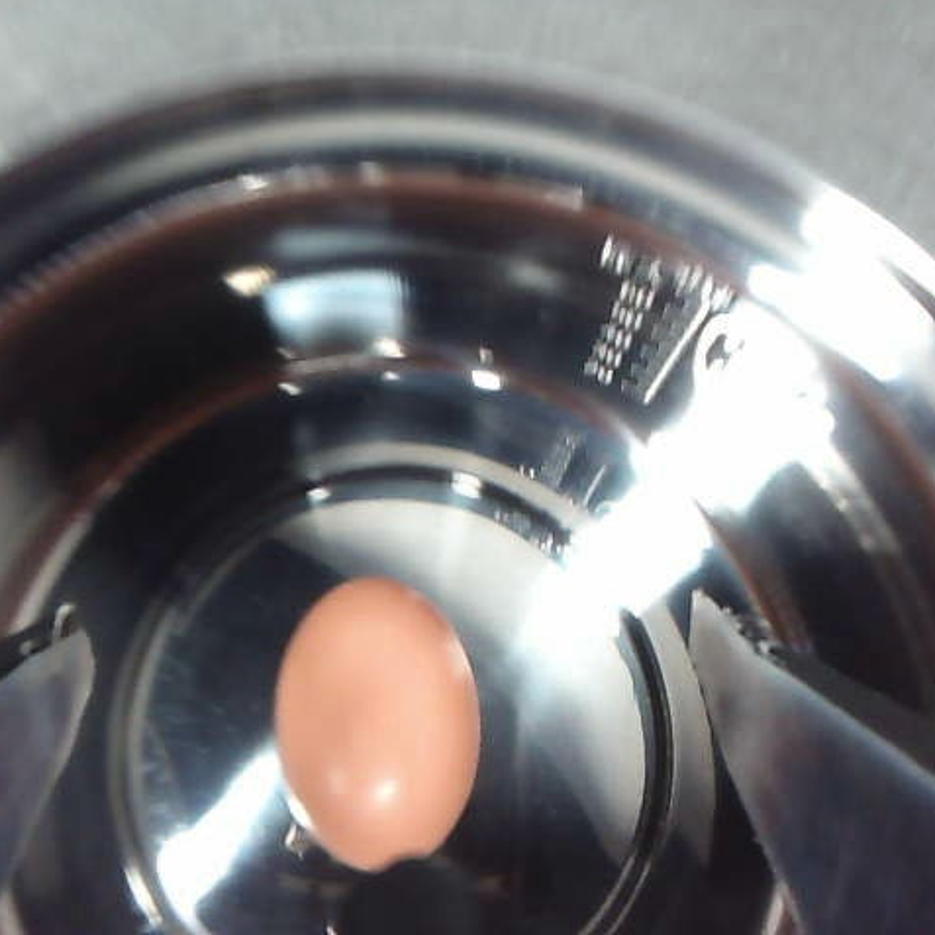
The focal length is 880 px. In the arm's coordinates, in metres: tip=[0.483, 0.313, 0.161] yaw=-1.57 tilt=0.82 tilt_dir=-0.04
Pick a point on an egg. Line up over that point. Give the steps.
Egg: pixel (379, 722)
Spot straight below the gripper: (386, 687)
Gap right in the image ≈ -0.001 m
Gap up in the image ≈ -0.006 m
Image right, in the arm's axes = (cos(yaw), sin(yaw)) = (cos(-1.57), sin(-1.57)) = (0.001, -1.000)
Image up, in the arm's axes = (-sin(yaw), cos(yaw)) = (1.000, 0.001)
Move = gap right · image right + gap up · image up = -0.001 · (0.001, -1.000) + (-0.006) · (1.000, 0.001) = (-0.006, 0.001) m
Target = tip + move = (0.483, 0.313) + (-0.006, 0.001) = (0.477, 0.314) m
Length of the move = √((-0.006)² + 0.001²) = 0.006 m
Lined up already (within 0.02 m)? 0.006 < 0.02, so yes
